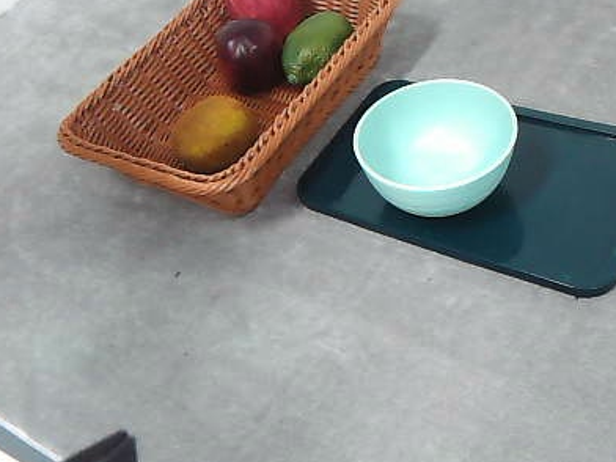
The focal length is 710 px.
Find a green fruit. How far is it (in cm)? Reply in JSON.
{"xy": [316, 47], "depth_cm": 61.5}
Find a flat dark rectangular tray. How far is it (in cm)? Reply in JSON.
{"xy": [588, 208], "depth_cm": 52.4}
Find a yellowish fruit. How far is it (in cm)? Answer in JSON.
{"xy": [214, 132], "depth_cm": 56.9}
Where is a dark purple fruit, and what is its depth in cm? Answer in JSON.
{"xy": [245, 52], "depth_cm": 62.1}
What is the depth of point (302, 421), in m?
0.454
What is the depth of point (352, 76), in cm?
64.3
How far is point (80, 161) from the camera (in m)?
0.655
